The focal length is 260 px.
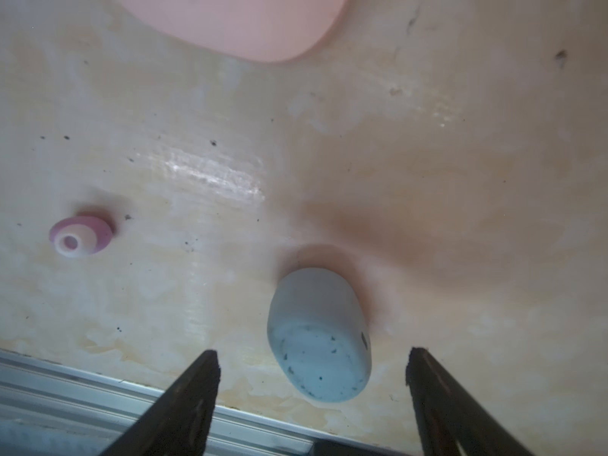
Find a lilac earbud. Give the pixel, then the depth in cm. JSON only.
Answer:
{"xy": [80, 236], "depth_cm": 10.1}

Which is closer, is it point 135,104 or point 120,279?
point 135,104

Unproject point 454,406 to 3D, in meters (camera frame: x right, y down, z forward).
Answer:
(0.040, 0.044, 0.068)

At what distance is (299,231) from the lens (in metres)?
0.11

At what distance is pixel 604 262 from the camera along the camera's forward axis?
0.10 metres

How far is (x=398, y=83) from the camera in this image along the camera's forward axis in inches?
3.18

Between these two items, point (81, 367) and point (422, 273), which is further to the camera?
point (81, 367)

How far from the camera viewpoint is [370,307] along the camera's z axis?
0.13 metres

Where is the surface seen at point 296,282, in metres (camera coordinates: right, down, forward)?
(-0.003, 0.022, 0.110)

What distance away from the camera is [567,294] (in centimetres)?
11.3

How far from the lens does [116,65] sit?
0.09 m

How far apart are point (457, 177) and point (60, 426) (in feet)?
1.06

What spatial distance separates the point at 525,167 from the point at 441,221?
0.03 meters

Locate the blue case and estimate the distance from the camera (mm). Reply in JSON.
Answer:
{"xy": [320, 335], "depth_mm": 99}

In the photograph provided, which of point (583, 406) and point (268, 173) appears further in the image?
point (583, 406)

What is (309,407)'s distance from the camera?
0.17 metres

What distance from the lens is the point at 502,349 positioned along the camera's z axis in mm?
133

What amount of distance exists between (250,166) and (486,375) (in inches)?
6.49

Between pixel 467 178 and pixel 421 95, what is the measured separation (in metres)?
0.03
